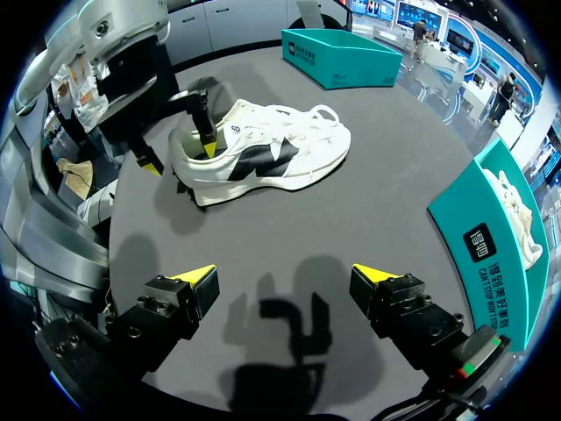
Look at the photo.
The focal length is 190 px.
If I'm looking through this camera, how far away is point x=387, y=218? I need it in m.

Approximately 0.261 m.

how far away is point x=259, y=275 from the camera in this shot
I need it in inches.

Roughly 9.1 in.

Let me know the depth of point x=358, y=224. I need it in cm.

I'd estimate 26.1 cm.

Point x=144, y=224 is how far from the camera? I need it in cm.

27.3 cm or so.

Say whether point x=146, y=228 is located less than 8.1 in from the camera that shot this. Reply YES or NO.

NO

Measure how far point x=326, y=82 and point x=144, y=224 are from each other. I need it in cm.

Looks like 56.3 cm.

